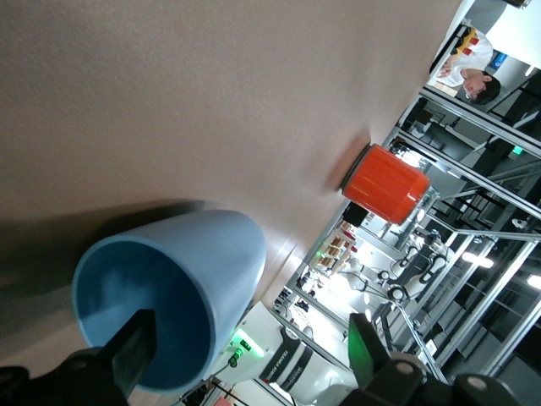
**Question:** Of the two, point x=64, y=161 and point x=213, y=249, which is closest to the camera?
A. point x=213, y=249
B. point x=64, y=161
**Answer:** B. point x=64, y=161

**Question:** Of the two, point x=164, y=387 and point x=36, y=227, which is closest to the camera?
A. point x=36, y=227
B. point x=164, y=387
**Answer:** A. point x=36, y=227

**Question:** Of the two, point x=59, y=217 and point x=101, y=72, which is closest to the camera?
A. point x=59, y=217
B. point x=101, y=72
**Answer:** B. point x=101, y=72

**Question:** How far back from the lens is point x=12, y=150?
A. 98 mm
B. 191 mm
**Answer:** A. 98 mm

